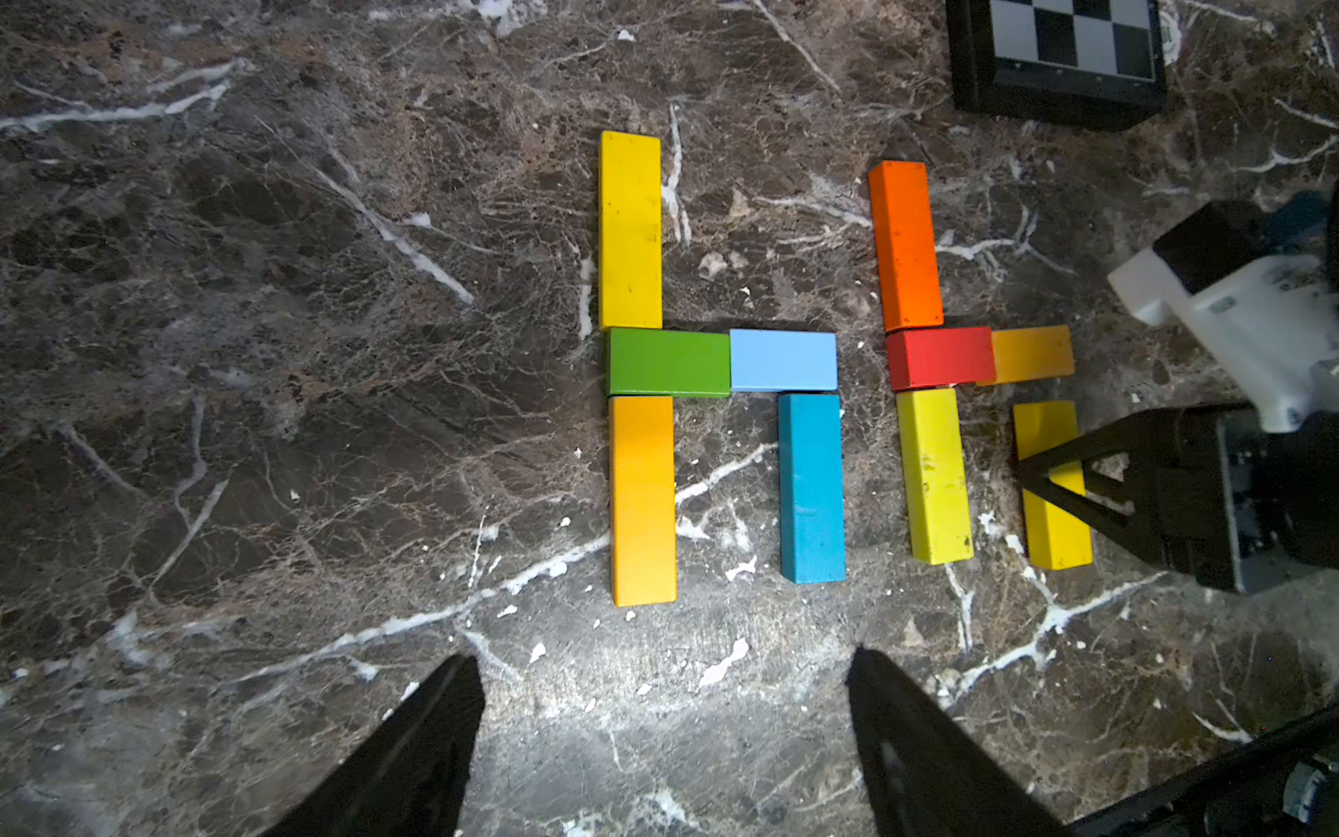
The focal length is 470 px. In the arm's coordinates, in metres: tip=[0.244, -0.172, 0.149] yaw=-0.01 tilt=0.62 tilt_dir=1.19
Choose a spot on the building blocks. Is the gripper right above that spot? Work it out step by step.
Building blocks: at (667, 363)
Spot straight below the gripper: (588, 549)
Gap right in the picture ≈ 0.035 m
Gap up in the picture ≈ 0.083 m
Picture right, in the arm's axes = (cos(yaw), sin(yaw)) = (cos(-0.01), sin(-0.01)) = (1.000, -0.010)
Picture up, in the arm's axes = (-sin(yaw), cos(yaw)) = (0.010, 1.000)
Move = gap right × picture right + gap up × picture up = 0.035 × (1.000, -0.010) + 0.083 × (0.010, 1.000) = (0.036, 0.083) m
New position = tip + move = (0.244, -0.172) + (0.036, 0.083) = (0.280, -0.089) m
Length of the move = √(0.036² + 0.083²) = 0.090 m
Lined up (within 0.02 m)? 0.090 ≥ 0.02, so no
